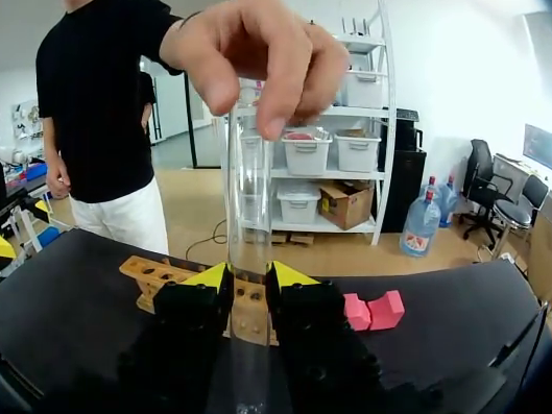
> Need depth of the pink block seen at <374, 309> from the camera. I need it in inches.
Roughly 10.4in from the viewpoint.
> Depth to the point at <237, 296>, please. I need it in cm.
It's 9.7cm away.
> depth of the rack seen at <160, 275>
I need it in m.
About 0.244m from the camera.
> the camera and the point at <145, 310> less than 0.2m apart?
no
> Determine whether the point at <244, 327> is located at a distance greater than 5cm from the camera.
yes
